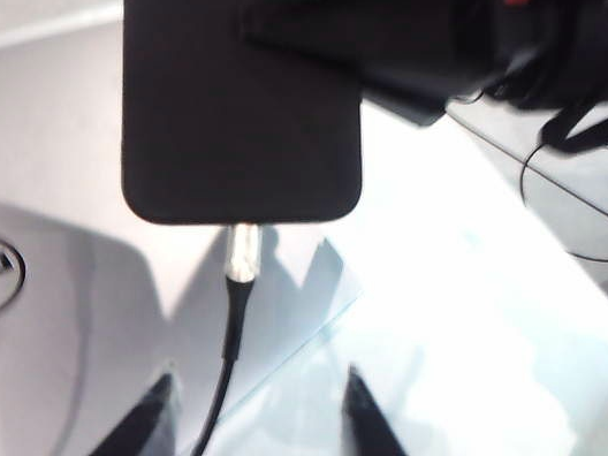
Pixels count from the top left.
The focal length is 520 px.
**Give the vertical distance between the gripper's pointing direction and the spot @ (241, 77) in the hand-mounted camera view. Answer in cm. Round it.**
Up 3 centimetres

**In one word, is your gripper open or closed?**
Open

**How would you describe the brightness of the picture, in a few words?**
Very bright and overexposed

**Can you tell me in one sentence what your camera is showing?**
A black, round-cornered object with a silver connector and a black cable plugged into its end is held up by something dark over a bright white surface, with more thin black cables around the edges.

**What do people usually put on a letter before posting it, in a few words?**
A postage stamp

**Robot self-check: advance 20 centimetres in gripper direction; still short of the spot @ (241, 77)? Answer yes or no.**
No

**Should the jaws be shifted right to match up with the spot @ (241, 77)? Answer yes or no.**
No

